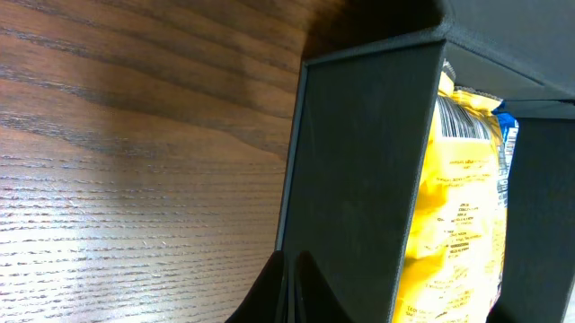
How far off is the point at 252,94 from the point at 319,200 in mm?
62

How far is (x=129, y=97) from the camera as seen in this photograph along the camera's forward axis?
0.398 feet

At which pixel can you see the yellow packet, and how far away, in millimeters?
(455, 206), 118 millimeters

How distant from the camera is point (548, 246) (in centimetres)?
21.1

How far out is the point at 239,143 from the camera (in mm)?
149

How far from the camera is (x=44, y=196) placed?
0.373ft

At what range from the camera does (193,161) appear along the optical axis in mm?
139

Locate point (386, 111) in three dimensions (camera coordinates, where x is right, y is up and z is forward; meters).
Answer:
(0.037, 0.019, 0.110)

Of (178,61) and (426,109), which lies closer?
(426,109)

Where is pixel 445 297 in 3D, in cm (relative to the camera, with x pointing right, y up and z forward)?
(6.6, -5.8, 12.2)

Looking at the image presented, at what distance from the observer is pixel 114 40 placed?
115mm

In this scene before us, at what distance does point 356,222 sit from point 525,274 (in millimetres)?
195

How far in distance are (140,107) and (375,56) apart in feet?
0.327

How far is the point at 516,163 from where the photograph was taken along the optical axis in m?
0.226

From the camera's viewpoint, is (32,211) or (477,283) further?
(477,283)

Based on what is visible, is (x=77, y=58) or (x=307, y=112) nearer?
(x=77, y=58)

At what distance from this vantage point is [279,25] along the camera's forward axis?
0.147m

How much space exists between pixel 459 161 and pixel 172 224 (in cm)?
13.1
